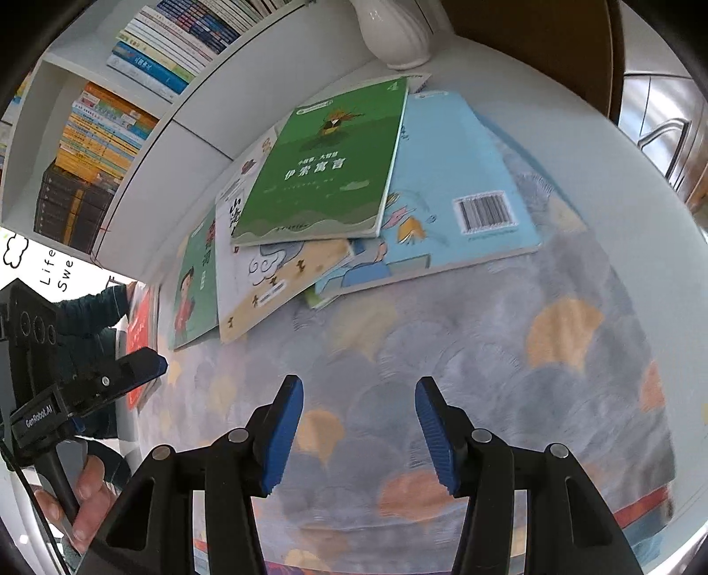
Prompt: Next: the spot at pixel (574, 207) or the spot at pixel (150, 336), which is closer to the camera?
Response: spot at pixel (574, 207)

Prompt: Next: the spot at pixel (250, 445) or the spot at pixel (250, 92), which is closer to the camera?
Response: spot at pixel (250, 445)

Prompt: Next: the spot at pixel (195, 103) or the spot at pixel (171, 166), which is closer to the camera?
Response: spot at pixel (195, 103)

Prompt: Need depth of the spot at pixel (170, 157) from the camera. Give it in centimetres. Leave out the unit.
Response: 41.5

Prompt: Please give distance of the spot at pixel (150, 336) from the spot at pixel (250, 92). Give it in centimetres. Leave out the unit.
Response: 51.3

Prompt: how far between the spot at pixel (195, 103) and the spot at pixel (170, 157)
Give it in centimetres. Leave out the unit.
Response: 13.6

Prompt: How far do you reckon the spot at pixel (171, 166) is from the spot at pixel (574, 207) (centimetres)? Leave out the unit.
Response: 67.4

